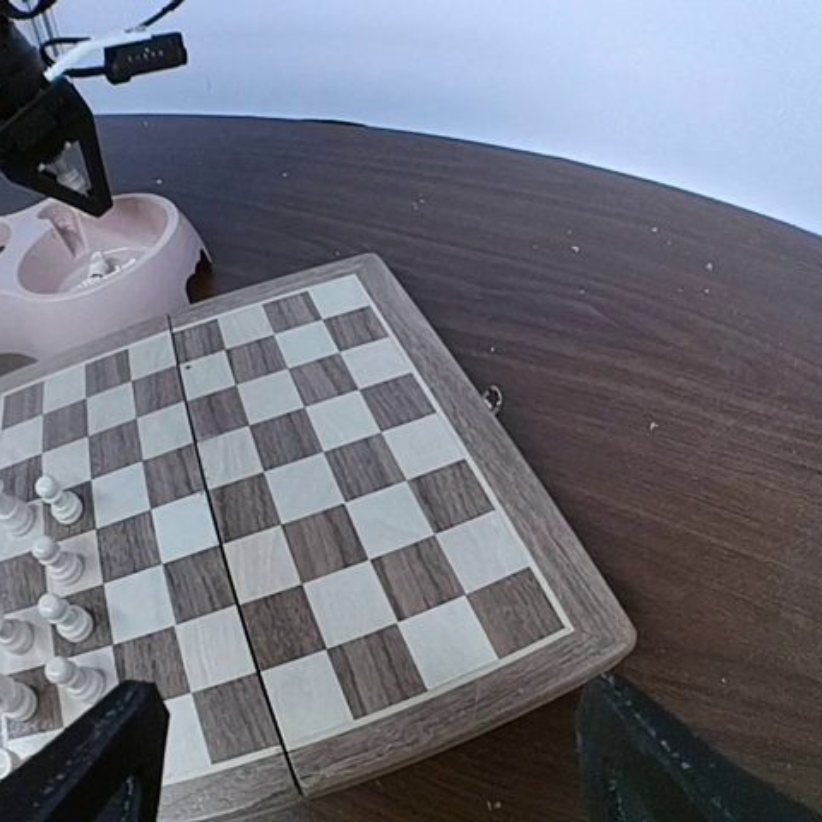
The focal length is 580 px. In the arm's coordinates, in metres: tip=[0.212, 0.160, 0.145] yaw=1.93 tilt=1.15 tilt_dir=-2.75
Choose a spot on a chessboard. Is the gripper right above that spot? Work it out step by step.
Chessboard: pixel (345, 581)
Going straight down, the gripper lands at: (399, 782)
Error right in the picture ≈ -0.019 m
Error up in the picture ≈ 0.081 m
Picture right, in the arm's axes = (cos(yaw), sin(yaw)) = (cos(1.93), sin(1.93)) = (-0.352, 0.936)
Picture up, in the arm's axes = (-sin(yaw), cos(yaw)) = (-0.936, -0.352)
Move = error right × picture right + error up × picture up = -0.019 × (-0.352, 0.936) + 0.081 × (-0.936, -0.352) = (-0.069, -0.046) m
Goal = tip + move = (0.212, 0.160) + (-0.069, -0.046) = (0.143, 0.114) m
Distance to move = √((-0.069)² + (-0.046)²) = 0.083 m
Lined up (within 0.02 m)? 0.083 ≥ 0.02, so no
